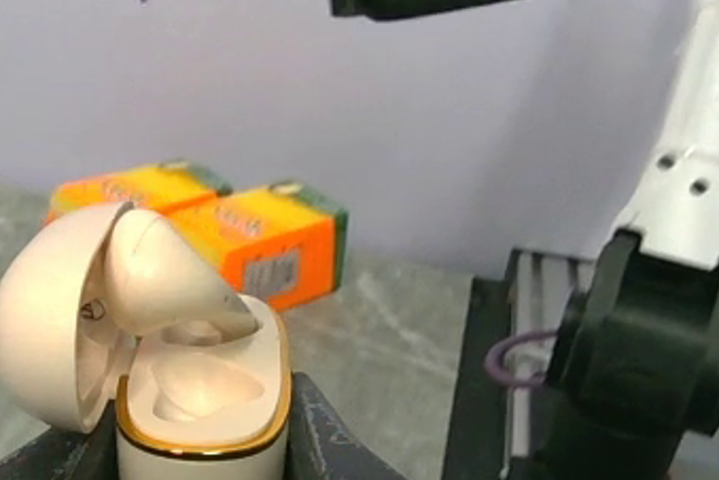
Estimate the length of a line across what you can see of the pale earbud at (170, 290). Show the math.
Real size ≈ 1.4 cm
Edge pixels: (128, 331), (202, 259)
Size in the image = √((202 - 128)² + (331 - 259)²) = 103 px
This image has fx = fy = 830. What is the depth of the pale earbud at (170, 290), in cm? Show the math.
Distance = focal length · real size / size in the image = 830 · 1.4 / 103 = 11.3 cm
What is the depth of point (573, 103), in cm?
64.2
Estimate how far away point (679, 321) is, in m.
0.37
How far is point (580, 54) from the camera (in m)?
0.62
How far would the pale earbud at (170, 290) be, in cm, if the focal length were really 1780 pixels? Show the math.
Distance = focal length · real size / size in the image = 1780 · 1.4 / 103 = 24.2 cm
